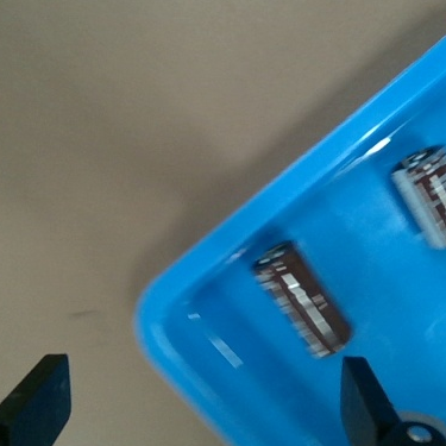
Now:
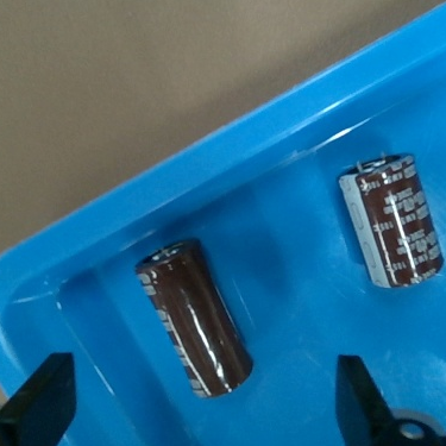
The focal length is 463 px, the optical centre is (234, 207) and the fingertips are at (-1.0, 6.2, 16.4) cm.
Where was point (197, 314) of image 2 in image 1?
[305, 296]
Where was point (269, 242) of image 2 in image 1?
[344, 231]
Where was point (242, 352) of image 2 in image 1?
[341, 317]
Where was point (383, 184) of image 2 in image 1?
[427, 174]
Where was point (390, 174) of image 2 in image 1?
[431, 165]
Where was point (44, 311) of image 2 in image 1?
[183, 317]
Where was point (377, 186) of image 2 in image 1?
[422, 176]
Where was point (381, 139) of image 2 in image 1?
[417, 137]
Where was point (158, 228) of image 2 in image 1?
[258, 239]
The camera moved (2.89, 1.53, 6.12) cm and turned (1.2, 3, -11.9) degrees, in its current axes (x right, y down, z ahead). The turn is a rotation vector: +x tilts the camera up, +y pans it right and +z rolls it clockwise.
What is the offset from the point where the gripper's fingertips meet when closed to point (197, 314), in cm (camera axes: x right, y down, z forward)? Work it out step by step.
Match in image 1: (305, 296)
Lens distortion: small
Without the rotation = (305, 296) rotated by (-1.2, -3, 11.9) degrees = (260, 316)
Disparity in x = 260 - 197 = 63 px
Pixels from centre = 260 - 234 = 26 px
Depth = (focal length * move right - pixels from centre * move ahead) / disparity = (463 * 2.89 - 26 * 6.12) / 63 = (1338.07 - 159.12) / 63 = 1178.95 / 63 = 18.7 cm
Right of the camera = (x - centre x) * depth / focal length = (197 - 234) * 18.7 / 463 = -1.5 cm
Down from the camera = (y - centre y) * depth / focal length = (314 - 207) * 18.7 / 463 = 4.3 cm
From the fingertips = (right, down, depth) - fingertips = (-1.5, 4.3, 18.7) - (-1.0, 6.2, 16.4) = (-0.5, -1.9, 2.3) cm
If I closed now, would that point be between the fingertips? no
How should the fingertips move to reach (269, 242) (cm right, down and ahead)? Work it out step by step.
Match in image 1: (344, 231)
Lens distortion: small
Without the rotation = (344, 231) rotated by (-1.2, -3, 11.9) degrees = (311, 260)
Disparity in x = 311 - 269 = 42 px
Pixels from centre = 311 - 234 = 77 px
Depth = (focal length * move right - pixels from centre * move ahead) / disparity = (463 * 2.89 - 77 * 6.12) / 42 = (1338.07 - 471.24) / 42 = 866.83 / 42 = 20.6 cm
Right of the camera = (x - centre x) * depth / focal length = (269 - 234) * 20.6 / 463 = 1.6 cm
Down from the camera = (y - centre y) * depth / focal length = (242 - 207) * 20.6 / 463 = 1.6 cm
From the fingertips = (right, down, depth) - fingertips = (1.6, 1.6, 20.6) - (-1.0, 6.2, 16.4) = (2.6, -4.6, 4.2) cm
If I closed now, would that point be between the fingertips? no
